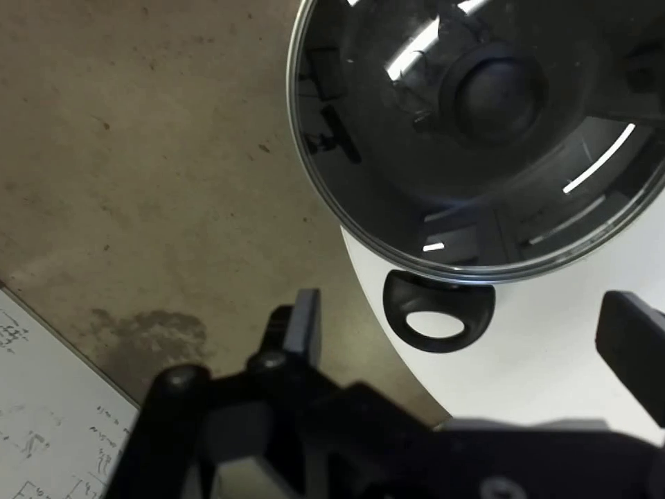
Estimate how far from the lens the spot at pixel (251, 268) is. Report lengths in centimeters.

150.7 centimeters or so.

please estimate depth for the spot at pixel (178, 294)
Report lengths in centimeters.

Looks like 158.2 centimeters.

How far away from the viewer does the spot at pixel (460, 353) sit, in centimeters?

Close to 51.4 centimeters.

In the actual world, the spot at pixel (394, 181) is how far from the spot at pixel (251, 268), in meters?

I'd say 1.134 meters.

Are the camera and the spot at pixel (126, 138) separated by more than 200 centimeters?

No.

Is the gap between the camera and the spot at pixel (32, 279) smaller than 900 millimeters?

No.

